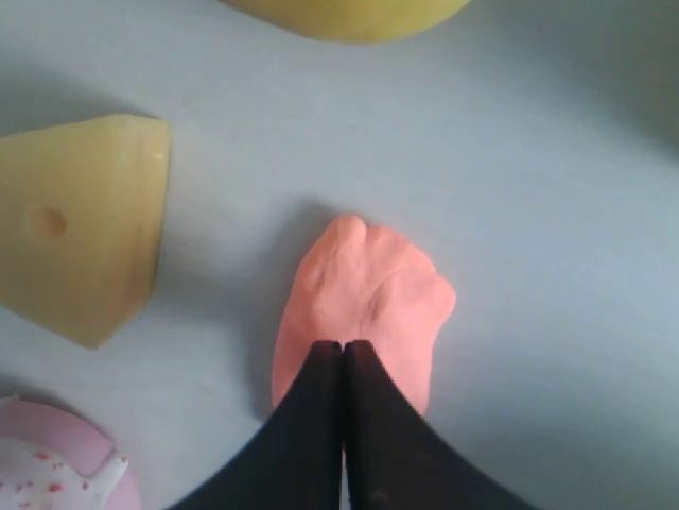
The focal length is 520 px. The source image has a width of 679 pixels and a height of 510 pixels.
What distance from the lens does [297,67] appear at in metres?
0.141

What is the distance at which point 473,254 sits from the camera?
5.77 inches

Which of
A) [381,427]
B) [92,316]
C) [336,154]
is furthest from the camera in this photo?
[336,154]

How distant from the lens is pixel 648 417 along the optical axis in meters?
0.151

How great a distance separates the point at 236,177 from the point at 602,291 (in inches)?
4.20

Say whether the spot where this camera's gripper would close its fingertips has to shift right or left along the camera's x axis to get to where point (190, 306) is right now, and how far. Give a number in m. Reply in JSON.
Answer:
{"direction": "left", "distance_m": 0.046}

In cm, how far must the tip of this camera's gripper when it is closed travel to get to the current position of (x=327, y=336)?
2.2

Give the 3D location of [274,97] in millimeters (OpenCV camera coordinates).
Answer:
(-18, -37, 143)

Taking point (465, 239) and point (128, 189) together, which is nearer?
point (128, 189)

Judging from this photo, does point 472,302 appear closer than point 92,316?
No

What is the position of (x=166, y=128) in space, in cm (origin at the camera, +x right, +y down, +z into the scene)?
(-4.7, -2.9, 14.3)

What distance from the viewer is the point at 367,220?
0.483 ft

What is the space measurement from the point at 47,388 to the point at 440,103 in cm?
14.8

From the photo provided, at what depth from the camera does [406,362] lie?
0.142 meters

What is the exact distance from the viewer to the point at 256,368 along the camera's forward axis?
0.159 metres

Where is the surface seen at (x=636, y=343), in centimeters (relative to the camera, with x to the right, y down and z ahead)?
(8.3, 3.1, 14.8)

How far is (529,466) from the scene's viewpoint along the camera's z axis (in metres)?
0.158

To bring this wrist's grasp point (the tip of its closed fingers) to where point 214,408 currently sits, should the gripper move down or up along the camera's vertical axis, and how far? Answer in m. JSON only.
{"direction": "down", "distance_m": 0.021}

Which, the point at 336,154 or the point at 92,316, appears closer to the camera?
the point at 92,316

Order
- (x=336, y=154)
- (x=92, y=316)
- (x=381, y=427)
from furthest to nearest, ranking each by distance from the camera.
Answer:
(x=336, y=154)
(x=92, y=316)
(x=381, y=427)

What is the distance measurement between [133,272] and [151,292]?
0.019 m

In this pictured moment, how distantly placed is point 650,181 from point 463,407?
81 mm

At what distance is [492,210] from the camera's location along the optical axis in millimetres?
144

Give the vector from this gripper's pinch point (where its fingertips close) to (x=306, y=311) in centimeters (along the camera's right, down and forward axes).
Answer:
(-1.0, -1.2, 2.3)

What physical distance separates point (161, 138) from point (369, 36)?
6.5cm

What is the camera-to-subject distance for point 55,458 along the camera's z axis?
143 mm

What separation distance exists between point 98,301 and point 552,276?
11.8 centimetres
